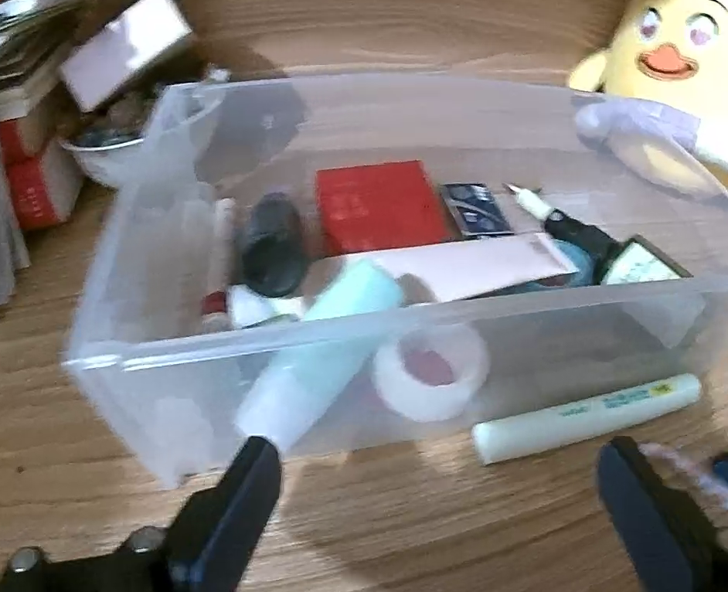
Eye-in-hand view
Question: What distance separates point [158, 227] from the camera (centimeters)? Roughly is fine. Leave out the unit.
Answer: 17

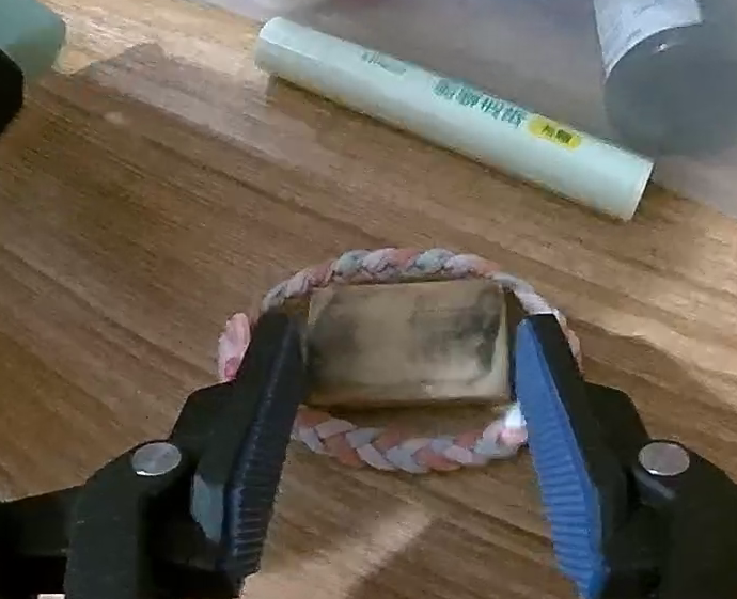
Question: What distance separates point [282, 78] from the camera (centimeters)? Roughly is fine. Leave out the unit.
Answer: 17

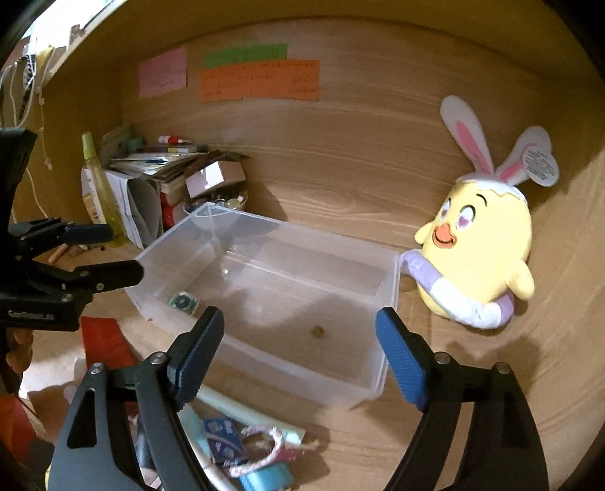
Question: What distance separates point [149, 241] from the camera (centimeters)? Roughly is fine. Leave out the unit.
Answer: 34

